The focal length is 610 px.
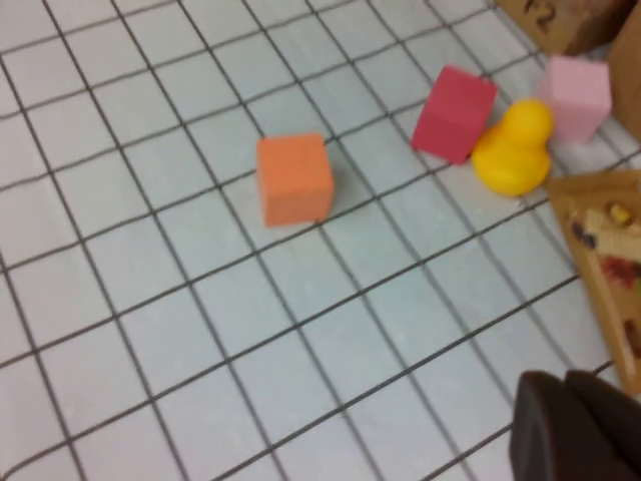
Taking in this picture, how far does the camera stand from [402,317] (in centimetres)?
32.7

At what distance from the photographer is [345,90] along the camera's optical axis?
0.394 m

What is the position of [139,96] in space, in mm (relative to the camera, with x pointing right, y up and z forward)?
(-108, 96, 373)

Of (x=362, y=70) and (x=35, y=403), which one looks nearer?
(x=35, y=403)

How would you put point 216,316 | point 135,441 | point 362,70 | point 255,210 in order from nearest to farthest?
point 135,441
point 216,316
point 255,210
point 362,70

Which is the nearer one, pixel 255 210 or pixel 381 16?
pixel 255 210

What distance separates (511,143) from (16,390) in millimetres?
292

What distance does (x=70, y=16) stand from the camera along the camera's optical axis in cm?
39.7

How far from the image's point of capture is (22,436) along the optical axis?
0.920 ft

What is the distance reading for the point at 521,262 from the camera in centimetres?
35.0

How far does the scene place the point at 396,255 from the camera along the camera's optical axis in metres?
0.343

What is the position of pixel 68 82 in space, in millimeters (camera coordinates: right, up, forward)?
(-151, 104, 373)

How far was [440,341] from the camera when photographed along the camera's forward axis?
12.72 inches

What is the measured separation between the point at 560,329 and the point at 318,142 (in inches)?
6.54

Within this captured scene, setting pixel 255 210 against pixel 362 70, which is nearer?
pixel 255 210

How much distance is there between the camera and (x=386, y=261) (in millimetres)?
341

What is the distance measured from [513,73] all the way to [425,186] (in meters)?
0.119

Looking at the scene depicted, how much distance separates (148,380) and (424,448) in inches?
5.44

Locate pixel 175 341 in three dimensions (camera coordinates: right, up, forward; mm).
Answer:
(-71, -44, 308)

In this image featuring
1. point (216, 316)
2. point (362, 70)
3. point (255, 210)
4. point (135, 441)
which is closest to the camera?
point (135, 441)

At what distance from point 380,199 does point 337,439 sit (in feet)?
0.460

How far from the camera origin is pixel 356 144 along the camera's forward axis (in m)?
0.375

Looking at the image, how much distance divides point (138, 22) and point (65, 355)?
22.5 centimetres
